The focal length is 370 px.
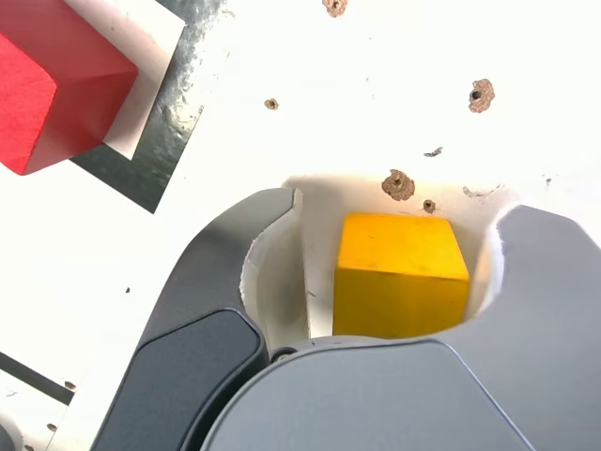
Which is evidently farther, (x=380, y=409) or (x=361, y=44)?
(x=361, y=44)

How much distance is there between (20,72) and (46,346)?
0.633 ft

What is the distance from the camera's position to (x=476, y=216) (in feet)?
0.453

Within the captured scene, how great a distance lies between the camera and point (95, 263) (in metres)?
0.188

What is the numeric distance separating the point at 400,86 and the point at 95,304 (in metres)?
0.191

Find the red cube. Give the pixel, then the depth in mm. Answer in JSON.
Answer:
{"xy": [52, 85], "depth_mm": 103}

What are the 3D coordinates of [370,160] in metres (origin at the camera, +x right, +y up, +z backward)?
(0.027, 0.024, -0.136)

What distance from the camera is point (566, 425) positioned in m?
0.049

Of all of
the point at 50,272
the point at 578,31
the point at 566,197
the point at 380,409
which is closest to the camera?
the point at 380,409

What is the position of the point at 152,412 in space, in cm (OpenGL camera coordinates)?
(-2.3, -3.0, -5.8)

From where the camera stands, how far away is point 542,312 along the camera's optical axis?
2.53 inches

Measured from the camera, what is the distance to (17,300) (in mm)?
215

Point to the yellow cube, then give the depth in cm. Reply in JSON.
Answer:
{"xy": [403, 272], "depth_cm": 10.7}

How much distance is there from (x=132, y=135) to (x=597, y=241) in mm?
184

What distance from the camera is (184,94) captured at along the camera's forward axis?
138 mm

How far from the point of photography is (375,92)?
0.411 ft

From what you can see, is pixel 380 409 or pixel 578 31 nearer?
pixel 380 409

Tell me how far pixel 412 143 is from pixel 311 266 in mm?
67

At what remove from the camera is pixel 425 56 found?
0.385 ft
